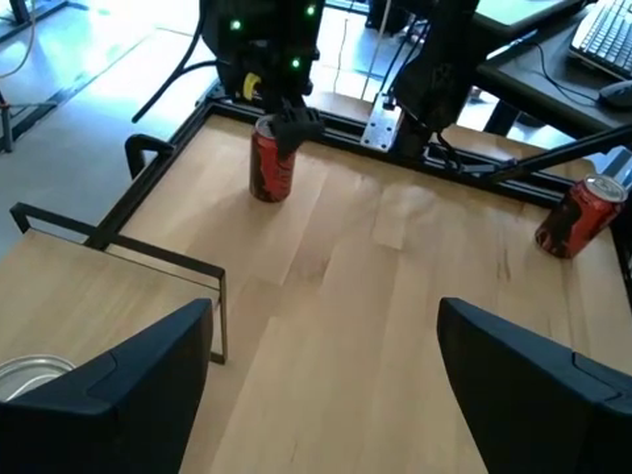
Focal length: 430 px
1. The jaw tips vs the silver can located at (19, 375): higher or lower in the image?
higher
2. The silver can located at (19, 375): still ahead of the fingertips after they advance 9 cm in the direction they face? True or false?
false
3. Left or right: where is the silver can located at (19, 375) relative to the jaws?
left
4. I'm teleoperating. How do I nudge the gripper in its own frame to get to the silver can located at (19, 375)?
left by 12.8 cm; down by 6.6 cm; forward by 6.1 cm
